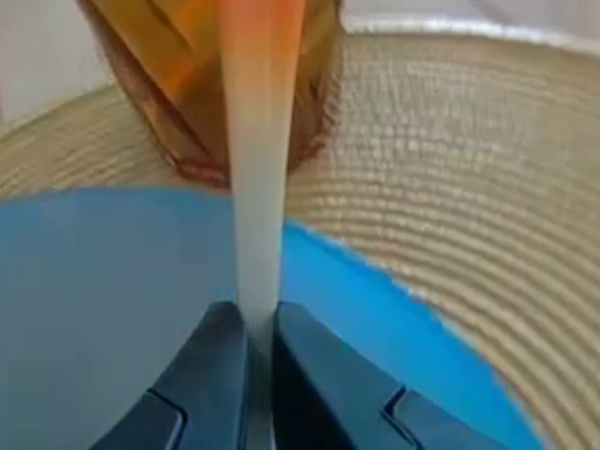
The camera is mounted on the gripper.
The point at (298,365) has a depth from the camera of 0.085 m.
The estimated depth of the point at (317,28) from the camera is 0.183 m.
The actual distance between the point at (298,365) and the point at (440,126) is close to 0.159 m.
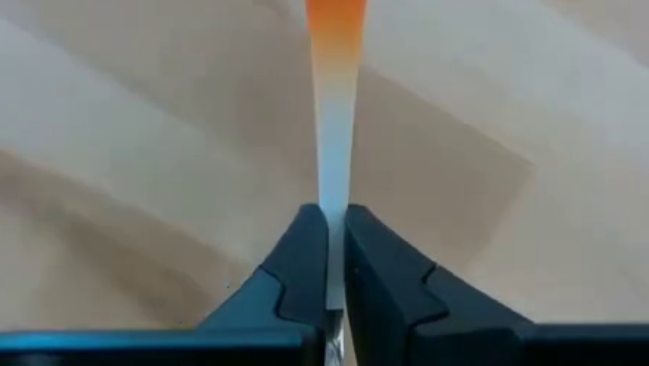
The point at (499,131) has a depth from the camera of 0.155 m.
The estimated depth of the point at (238,280) from the camera is 0.158 m.
The actual distance between the point at (238,280) and the point at (475,306) is close to 0.104 m.
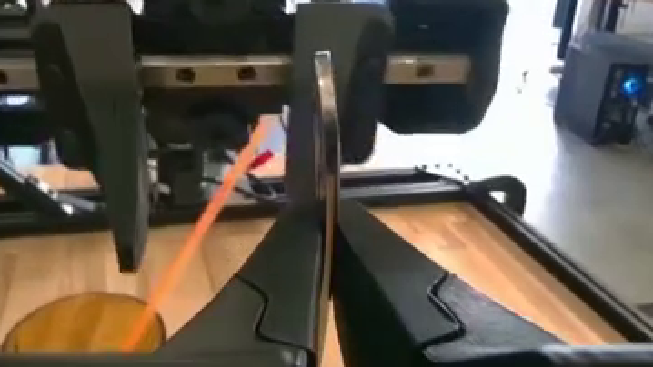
The point at (635,151) has a depth from the camera of 3.292 m.
The estimated depth of the point at (68,228) from the camera is 0.632 m.
The actual distance between the point at (559,113) and the point at (408,344) is close to 3.704 m.
